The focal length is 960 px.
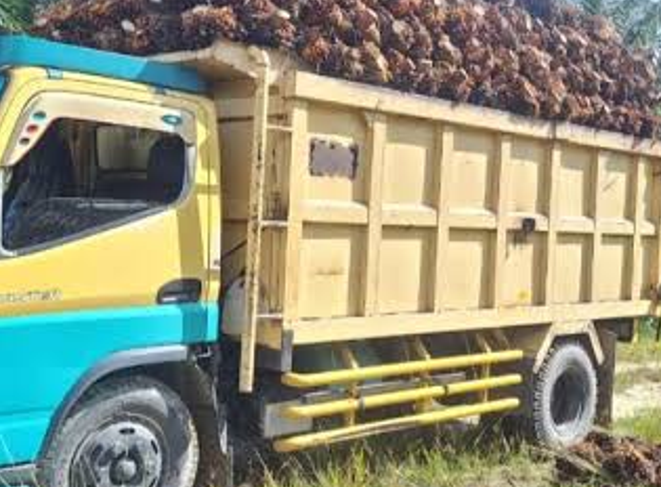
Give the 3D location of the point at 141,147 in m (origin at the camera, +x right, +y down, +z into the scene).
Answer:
(-0.98, -0.50, 4.97)

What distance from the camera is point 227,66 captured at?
16.4 ft

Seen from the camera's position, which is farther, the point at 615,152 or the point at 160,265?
the point at 615,152

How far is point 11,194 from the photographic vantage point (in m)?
4.34

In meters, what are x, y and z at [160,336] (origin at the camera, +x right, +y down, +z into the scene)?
(-0.83, 0.46, 4.74)

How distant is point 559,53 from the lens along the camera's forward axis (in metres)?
6.93

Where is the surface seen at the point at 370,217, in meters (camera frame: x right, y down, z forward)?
(0.23, -0.15, 5.50)

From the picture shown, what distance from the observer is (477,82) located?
6.14m

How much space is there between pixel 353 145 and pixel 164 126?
112 cm

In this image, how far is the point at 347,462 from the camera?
6121mm

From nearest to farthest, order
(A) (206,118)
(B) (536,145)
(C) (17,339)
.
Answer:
1. (C) (17,339)
2. (A) (206,118)
3. (B) (536,145)

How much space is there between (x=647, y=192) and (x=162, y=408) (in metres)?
4.81

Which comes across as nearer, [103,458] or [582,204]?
[103,458]

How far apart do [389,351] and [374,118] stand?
149 centimetres

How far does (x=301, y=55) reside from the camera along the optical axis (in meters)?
5.19

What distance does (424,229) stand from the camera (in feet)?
19.4

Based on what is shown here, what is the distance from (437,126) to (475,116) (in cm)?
33

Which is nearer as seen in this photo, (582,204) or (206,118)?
(206,118)

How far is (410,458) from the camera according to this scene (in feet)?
20.6

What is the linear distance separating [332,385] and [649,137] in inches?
147

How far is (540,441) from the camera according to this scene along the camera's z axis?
22.7ft

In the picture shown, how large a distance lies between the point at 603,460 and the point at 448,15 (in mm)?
2963

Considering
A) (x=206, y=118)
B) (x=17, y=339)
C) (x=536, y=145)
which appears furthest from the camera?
(x=536, y=145)
